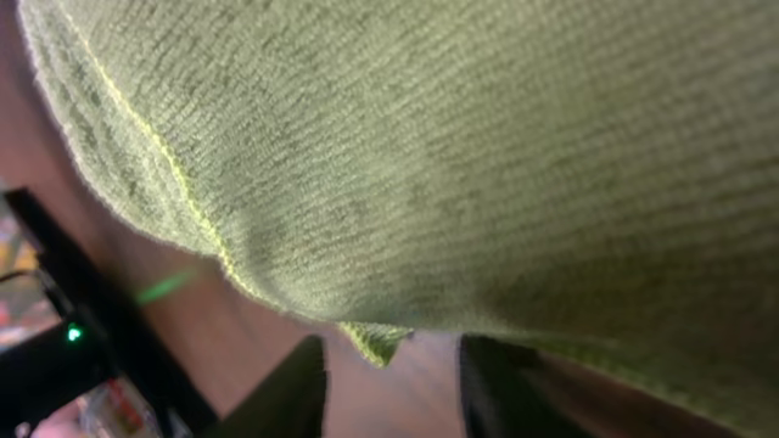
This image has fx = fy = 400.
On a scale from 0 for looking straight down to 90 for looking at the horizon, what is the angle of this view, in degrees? 46
